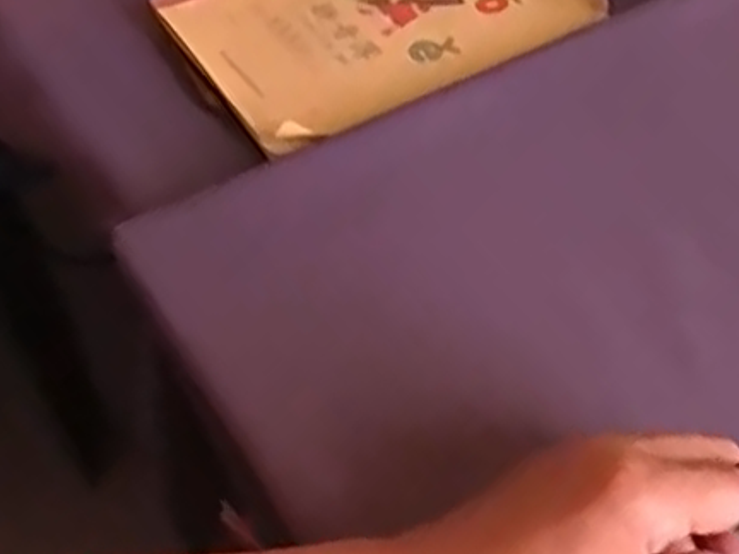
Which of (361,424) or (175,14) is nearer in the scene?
(361,424)

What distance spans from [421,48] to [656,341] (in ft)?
0.70

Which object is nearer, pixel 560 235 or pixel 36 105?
pixel 560 235

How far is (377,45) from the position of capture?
568mm

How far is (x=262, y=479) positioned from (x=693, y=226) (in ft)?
0.73

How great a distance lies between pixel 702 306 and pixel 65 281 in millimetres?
655

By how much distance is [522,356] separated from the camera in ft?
1.49

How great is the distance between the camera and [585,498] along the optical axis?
306 millimetres

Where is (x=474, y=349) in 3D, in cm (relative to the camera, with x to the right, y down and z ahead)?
(4.6, 3.2, 46.0)

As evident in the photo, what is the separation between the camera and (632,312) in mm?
457

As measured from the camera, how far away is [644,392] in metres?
0.43

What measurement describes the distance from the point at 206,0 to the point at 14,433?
0.59 meters

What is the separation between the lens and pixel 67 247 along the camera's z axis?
93.8 centimetres

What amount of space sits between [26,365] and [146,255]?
594mm

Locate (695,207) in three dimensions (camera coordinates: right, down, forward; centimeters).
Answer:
(14.9, -3.2, 48.4)

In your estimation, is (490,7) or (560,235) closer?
(560,235)

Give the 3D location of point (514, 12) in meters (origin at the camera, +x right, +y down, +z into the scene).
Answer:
(0.081, -0.149, 0.596)

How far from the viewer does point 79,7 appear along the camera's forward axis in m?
0.64

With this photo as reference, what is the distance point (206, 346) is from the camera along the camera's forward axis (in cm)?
45.1

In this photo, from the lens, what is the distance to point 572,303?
0.46 metres
